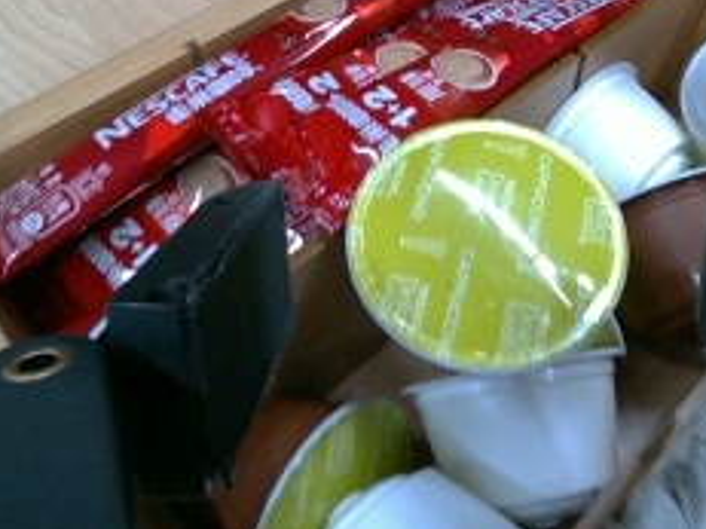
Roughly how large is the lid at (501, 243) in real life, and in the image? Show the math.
Physical size ≈ 5.1 cm
Opposite edges: (351, 255), (622, 235)
Size in pixels = √((622 − 351)² + (255 − 235)²) = 272 px
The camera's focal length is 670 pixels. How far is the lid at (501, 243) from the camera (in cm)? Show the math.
Distance from the camera = focal length × physical size ÷ size in pixels = 670 × 5.1 ÷ 272 = 12.6 cm
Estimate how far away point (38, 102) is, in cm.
15.4
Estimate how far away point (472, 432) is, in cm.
13.6
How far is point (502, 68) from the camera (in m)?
0.158
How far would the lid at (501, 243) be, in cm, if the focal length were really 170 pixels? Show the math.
Distance from the camera = focal length × physical size ÷ size in pixels = 170 × 5.1 ÷ 272 = 3.2 cm
